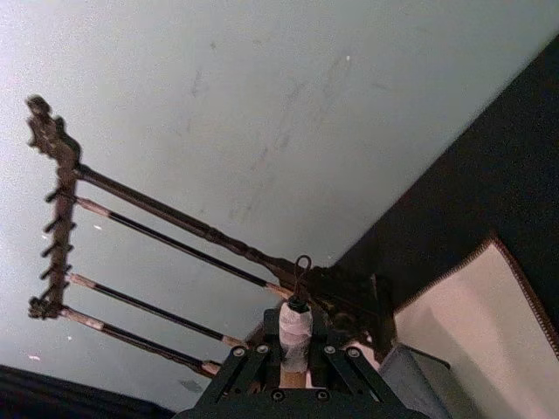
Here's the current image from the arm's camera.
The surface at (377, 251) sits 43.8cm from the camera.
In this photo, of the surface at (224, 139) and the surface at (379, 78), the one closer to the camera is the surface at (379, 78).
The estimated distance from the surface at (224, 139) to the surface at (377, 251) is 24.1cm.
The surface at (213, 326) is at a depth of 71.1cm.
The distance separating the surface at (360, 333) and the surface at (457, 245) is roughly 12.1cm.
